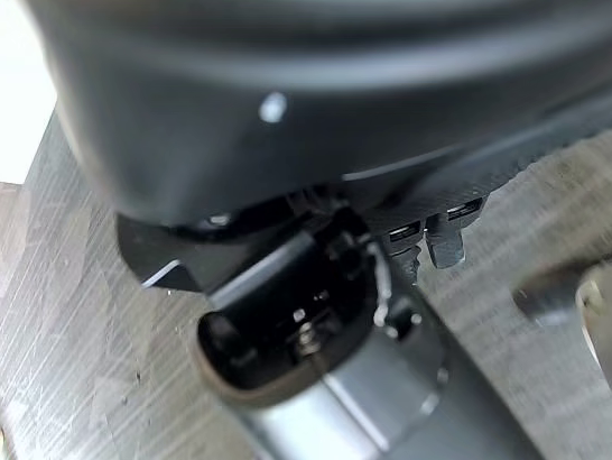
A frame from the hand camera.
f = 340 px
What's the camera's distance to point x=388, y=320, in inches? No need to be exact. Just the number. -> 3
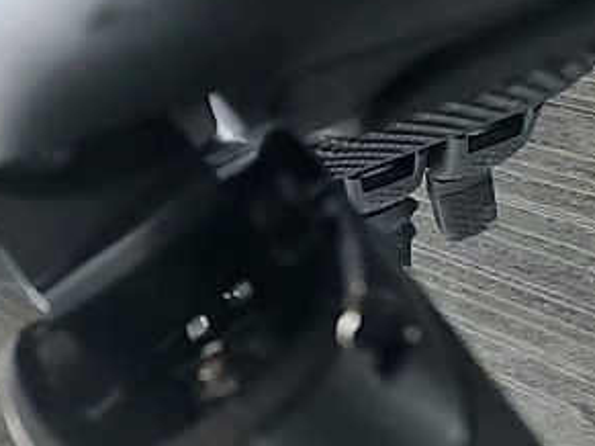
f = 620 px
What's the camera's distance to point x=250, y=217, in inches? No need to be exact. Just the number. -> 3
